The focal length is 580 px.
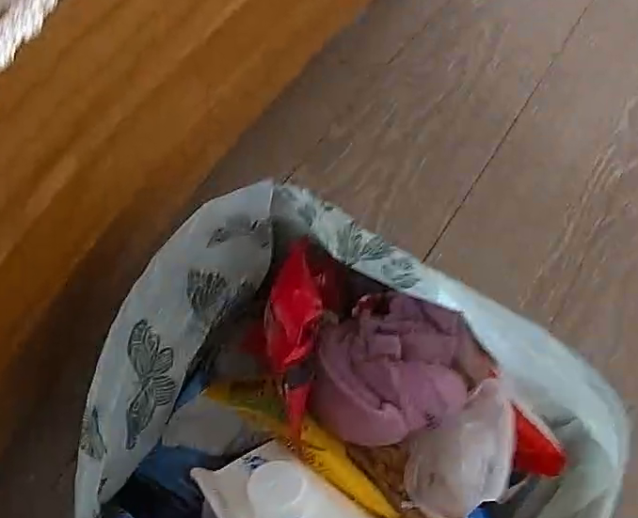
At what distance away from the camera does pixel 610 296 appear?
55.8 cm

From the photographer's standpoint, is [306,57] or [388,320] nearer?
[388,320]

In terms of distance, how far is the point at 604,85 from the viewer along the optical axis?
654mm

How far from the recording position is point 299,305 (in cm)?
28.4

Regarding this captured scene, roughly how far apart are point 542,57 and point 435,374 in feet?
1.703

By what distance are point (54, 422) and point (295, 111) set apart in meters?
0.352

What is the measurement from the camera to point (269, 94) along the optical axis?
44.8cm

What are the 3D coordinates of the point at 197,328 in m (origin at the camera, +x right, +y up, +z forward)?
(-0.058, -0.033, 0.273)

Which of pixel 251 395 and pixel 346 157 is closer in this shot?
pixel 251 395

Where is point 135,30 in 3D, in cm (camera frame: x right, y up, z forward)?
(-6.2, 8.3, 18.7)

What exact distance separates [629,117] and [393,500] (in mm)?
601

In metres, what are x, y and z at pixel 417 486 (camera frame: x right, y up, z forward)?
(0.052, -0.116, 0.279)

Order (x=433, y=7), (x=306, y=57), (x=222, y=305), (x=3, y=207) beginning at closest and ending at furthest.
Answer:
(x=3, y=207)
(x=222, y=305)
(x=306, y=57)
(x=433, y=7)

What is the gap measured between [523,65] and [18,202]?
599 millimetres

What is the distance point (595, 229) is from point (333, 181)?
0.948 ft

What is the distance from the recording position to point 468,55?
0.614 m

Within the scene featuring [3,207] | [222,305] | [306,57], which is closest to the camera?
[3,207]

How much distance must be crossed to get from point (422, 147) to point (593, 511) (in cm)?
37.9

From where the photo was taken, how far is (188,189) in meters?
0.417

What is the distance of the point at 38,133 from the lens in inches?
6.80

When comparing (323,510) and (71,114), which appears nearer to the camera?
(71,114)

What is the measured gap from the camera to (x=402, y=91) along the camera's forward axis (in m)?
0.578

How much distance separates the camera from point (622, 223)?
591 mm
